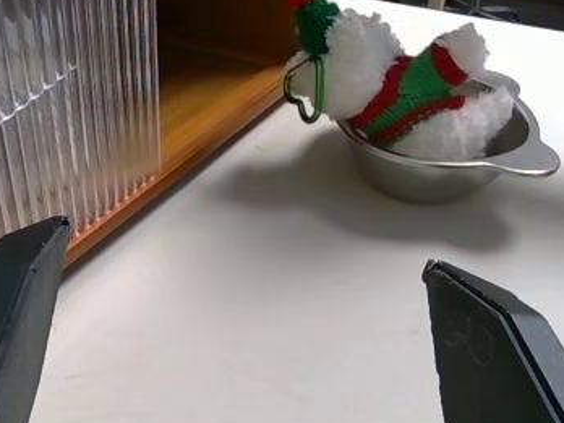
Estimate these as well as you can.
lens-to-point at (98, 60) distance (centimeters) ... 27.3
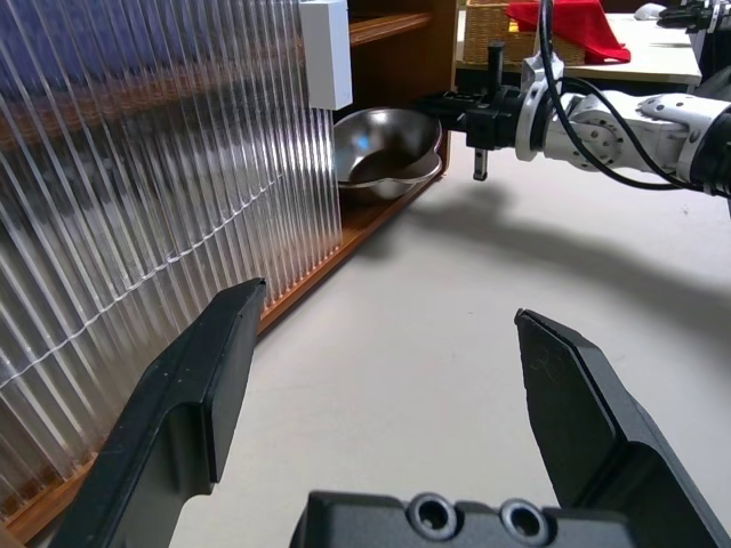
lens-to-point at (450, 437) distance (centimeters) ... 23.9
